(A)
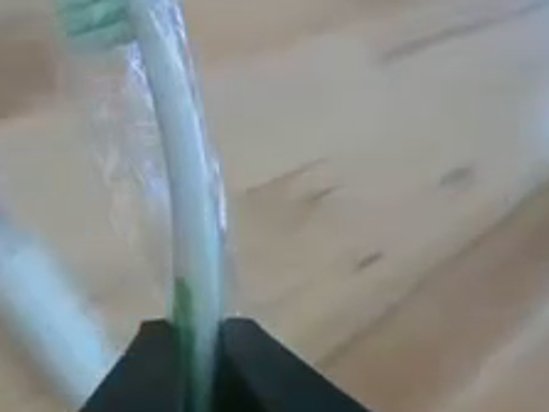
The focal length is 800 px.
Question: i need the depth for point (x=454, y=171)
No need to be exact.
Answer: 33cm

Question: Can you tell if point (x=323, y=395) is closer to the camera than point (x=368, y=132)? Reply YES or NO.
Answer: YES

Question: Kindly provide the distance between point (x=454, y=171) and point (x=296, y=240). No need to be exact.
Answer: 10cm

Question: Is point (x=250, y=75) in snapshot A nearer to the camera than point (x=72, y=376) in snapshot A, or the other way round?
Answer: Point (x=72, y=376) in snapshot A

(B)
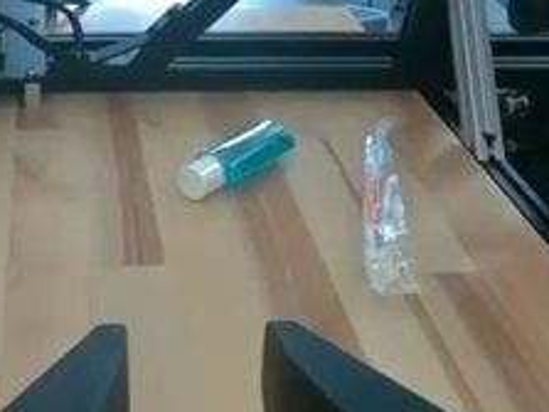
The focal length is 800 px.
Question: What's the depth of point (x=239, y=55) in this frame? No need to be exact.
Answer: 65cm

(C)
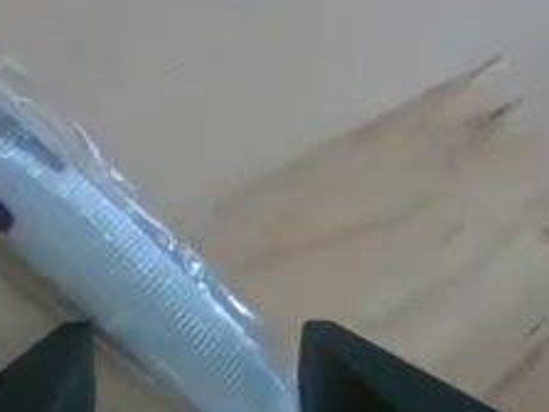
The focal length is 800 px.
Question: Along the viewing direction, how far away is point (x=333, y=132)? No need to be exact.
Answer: 13cm

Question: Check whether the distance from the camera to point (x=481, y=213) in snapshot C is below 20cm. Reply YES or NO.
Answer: YES

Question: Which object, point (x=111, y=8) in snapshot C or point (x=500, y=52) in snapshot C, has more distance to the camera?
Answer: Point (x=500, y=52) in snapshot C

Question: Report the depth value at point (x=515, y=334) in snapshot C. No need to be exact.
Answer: 15cm

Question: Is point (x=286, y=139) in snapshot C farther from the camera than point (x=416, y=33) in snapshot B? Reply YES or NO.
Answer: NO

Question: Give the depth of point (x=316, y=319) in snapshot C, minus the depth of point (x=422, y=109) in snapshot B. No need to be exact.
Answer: -52cm

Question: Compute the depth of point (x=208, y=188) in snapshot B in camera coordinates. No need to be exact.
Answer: 50cm

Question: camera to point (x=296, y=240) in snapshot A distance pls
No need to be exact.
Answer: 25cm

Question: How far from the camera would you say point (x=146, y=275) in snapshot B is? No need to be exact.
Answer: 43cm

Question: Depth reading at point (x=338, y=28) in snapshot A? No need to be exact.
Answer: 32cm

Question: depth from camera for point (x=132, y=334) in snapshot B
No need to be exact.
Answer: 39cm

